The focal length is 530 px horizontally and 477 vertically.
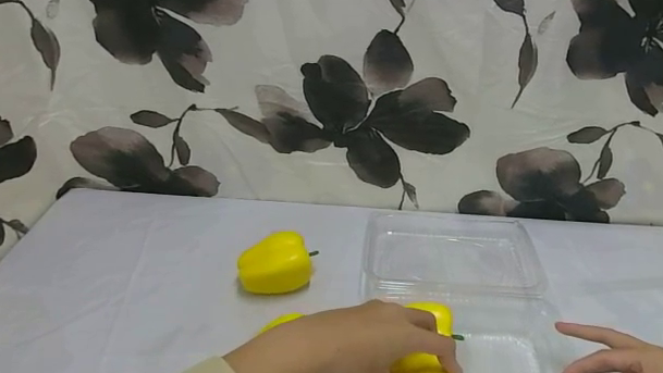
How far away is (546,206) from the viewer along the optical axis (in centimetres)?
79.7

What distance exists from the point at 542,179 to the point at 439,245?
0.619ft

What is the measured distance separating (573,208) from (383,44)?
415mm

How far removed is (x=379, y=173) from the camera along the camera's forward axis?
2.565 feet

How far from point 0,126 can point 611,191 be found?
83.7 cm

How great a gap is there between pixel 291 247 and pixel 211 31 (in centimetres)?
31.6

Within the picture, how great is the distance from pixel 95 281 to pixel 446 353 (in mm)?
469

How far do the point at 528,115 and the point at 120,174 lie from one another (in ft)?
2.03

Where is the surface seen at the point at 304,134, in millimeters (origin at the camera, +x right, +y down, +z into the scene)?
(-37, -82, 755)

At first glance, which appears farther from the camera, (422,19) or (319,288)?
(319,288)

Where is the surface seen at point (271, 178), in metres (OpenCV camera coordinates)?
(-0.089, -0.014, 0.824)

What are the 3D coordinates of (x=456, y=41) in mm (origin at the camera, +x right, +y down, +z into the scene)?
(148, -192, 605)

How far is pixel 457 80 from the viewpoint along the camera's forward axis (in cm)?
65.0

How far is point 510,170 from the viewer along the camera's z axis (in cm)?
75.3

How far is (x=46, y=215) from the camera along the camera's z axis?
849 mm

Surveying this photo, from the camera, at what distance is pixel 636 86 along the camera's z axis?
628mm

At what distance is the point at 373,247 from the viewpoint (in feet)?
2.43

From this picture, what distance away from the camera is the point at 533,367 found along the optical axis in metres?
0.60

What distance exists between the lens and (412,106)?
700mm
